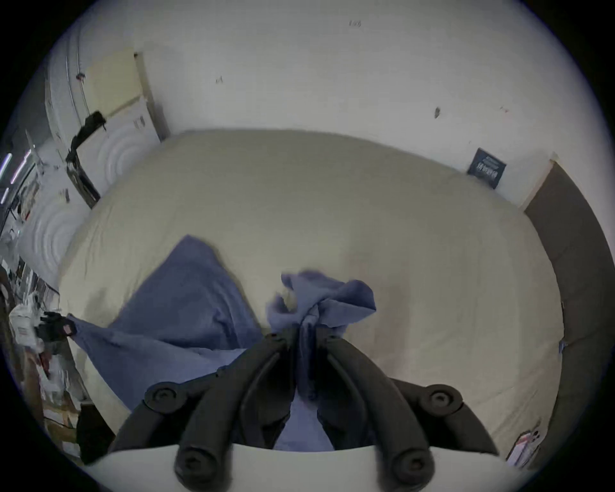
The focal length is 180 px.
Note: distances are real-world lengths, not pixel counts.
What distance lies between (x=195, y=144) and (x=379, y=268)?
90.3 centimetres

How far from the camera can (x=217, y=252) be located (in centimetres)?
30.8

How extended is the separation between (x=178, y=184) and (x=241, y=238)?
359mm

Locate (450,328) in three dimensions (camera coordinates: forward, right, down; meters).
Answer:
(0.214, 0.230, 0.133)

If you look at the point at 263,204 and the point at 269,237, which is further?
the point at 263,204

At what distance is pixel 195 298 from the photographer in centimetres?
24.8

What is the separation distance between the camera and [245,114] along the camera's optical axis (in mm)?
711

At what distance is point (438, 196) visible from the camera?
0.397 metres

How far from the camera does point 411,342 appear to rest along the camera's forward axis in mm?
213

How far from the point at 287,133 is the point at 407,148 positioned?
1.632 ft

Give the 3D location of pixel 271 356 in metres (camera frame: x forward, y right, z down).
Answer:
(0.071, -0.016, 0.049)

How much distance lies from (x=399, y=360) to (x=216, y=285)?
0.975ft

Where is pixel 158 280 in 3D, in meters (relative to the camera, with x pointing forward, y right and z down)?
(0.268, -0.286, 0.065)

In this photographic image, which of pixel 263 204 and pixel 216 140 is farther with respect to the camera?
pixel 216 140

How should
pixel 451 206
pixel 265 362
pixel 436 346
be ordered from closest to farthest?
pixel 265 362 < pixel 436 346 < pixel 451 206

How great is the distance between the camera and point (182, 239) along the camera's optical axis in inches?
12.50

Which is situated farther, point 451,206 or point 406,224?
point 451,206

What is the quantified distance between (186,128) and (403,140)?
125.4cm

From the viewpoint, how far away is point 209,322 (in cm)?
22.6

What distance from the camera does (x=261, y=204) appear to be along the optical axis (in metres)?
0.378

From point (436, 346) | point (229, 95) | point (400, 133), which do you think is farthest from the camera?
point (229, 95)

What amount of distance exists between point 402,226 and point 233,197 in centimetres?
38.0

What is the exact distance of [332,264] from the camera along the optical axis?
0.292 metres
